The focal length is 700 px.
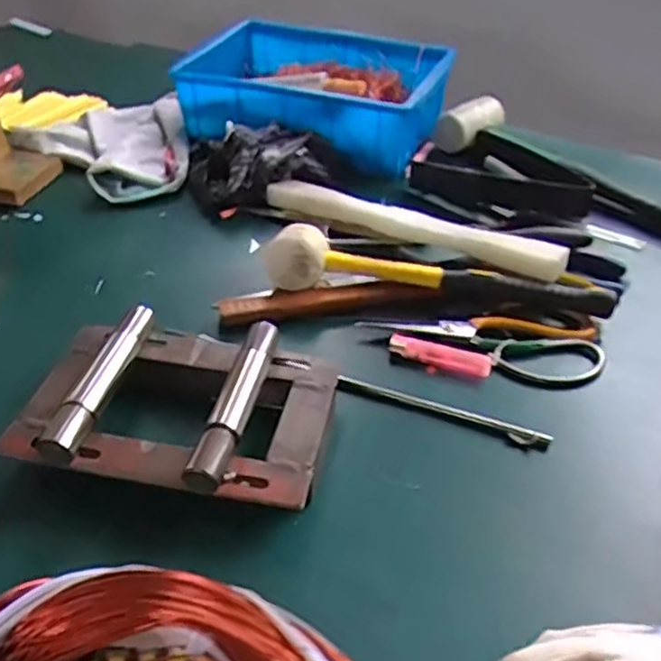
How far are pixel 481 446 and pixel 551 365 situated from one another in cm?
10.6

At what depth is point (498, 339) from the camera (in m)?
0.559

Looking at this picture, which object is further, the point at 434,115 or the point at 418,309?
the point at 434,115

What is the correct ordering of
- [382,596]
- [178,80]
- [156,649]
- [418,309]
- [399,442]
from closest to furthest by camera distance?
[156,649]
[382,596]
[399,442]
[418,309]
[178,80]

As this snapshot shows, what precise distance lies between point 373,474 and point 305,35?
0.670 meters

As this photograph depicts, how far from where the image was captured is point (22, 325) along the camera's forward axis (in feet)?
1.887

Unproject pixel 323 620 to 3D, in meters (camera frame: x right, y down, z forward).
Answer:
(-0.004, 0.160, 0.382)

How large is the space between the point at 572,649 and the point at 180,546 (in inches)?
10.65

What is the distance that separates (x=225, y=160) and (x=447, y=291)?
29.3 centimetres

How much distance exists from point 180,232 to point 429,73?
0.413 m

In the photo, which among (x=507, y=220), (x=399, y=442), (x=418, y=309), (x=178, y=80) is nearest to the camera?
(x=399, y=442)

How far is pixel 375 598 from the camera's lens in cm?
39.2

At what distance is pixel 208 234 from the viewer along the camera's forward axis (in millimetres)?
687

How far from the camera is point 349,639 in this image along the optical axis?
37.8 centimetres

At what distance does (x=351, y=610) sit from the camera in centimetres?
38.6

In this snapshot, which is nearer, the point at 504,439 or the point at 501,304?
the point at 504,439

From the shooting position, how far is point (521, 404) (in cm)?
50.8

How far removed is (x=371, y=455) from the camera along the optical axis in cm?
46.8

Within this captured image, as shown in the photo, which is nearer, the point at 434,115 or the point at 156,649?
the point at 156,649

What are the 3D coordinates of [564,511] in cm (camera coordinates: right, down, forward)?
(14.8, 11.5, 44.3)

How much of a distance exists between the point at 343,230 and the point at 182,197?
188mm

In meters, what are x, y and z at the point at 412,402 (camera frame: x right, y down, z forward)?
(0.060, 0.052, 0.507)

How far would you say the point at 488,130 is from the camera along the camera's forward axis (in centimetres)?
83.4
